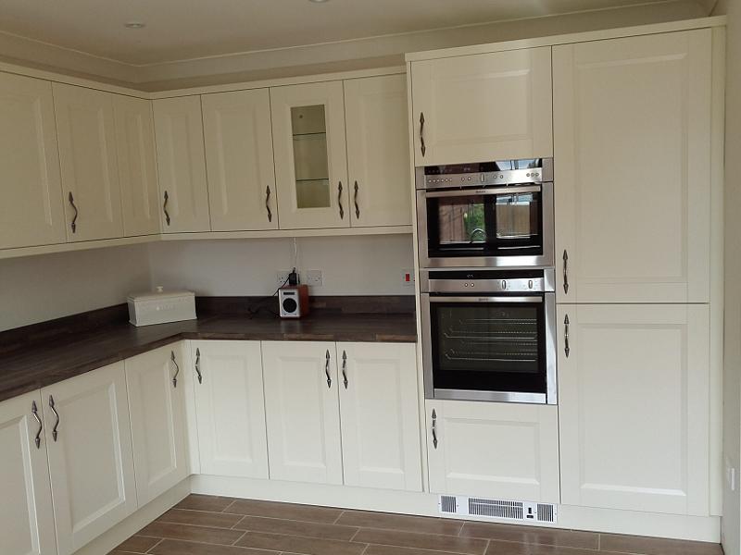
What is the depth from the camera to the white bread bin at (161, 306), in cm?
392.2
